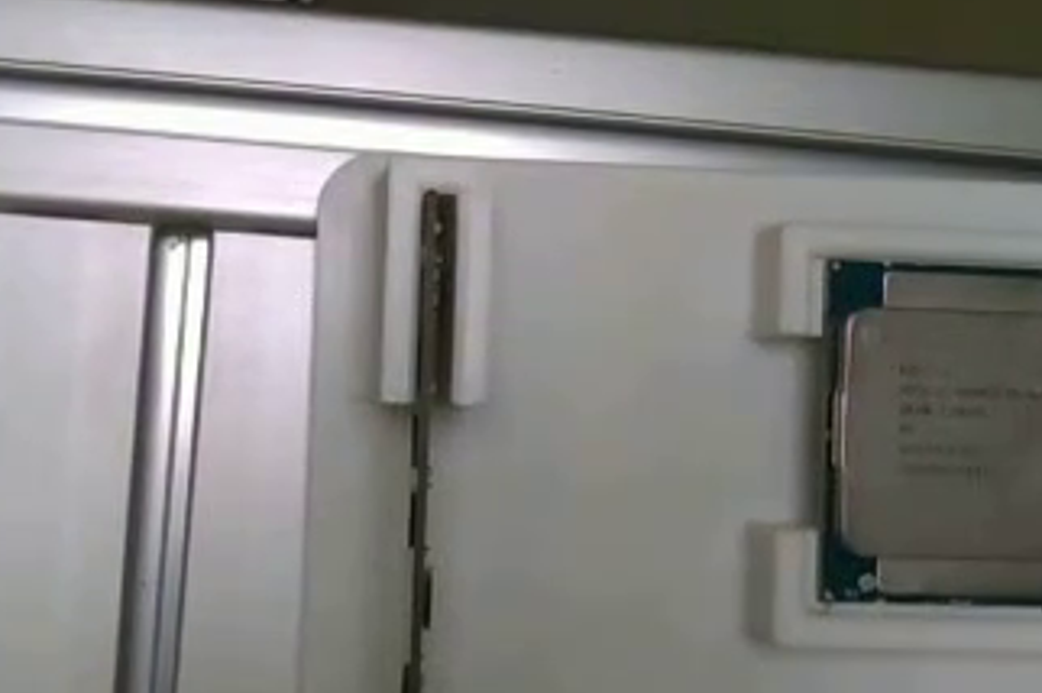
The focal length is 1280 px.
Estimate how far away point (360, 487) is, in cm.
20.1
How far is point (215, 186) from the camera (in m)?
0.208
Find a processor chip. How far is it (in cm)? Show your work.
Pixel: (969, 374)
Endpoints: (963, 601), (971, 271)
Size in pixels = sqrt((971 - 963)^2 + (601 - 271)^2) = 330 px
Real size ≈ 5.0 cm
Depth = focal length * real size / size in pixels = 1280 * 5.0 / 330 = 19.4 cm
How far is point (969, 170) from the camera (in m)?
0.217
